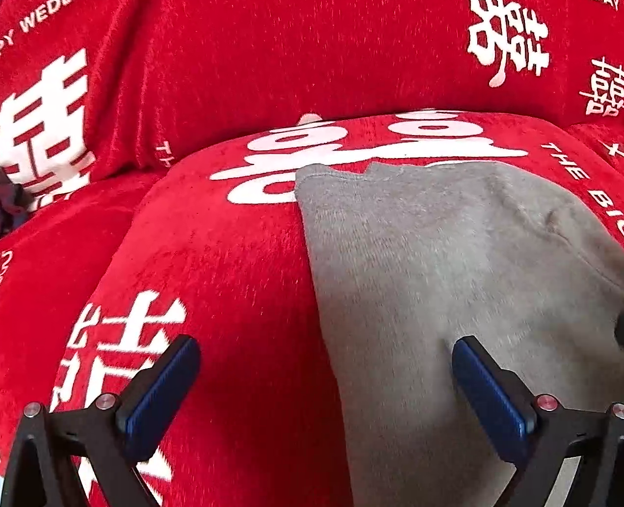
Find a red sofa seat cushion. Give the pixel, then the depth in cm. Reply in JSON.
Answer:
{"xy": [234, 268], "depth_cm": 22.8}

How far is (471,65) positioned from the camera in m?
0.34

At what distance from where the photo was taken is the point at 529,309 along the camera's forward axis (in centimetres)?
12.3

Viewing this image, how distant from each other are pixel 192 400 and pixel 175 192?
26.9 centimetres

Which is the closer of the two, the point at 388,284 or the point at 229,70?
the point at 388,284

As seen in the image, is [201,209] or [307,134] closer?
[201,209]

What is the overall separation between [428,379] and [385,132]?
0.34 metres

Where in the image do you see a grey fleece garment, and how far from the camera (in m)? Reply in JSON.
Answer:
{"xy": [459, 288], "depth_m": 0.138}

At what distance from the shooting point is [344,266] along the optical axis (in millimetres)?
157

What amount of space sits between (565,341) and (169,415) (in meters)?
0.17

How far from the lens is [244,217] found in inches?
10.74

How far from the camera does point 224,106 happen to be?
39.2 cm

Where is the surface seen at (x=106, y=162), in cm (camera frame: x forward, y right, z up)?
(41.8, -35.6, 15.4)

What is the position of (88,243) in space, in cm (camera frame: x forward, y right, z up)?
(32.7, -30.3, 1.3)

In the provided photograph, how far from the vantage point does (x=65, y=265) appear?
0.968 ft

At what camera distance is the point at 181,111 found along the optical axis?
1.286 ft

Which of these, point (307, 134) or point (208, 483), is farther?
point (307, 134)

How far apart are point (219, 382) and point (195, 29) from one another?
1.424ft

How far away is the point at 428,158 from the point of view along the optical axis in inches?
11.80
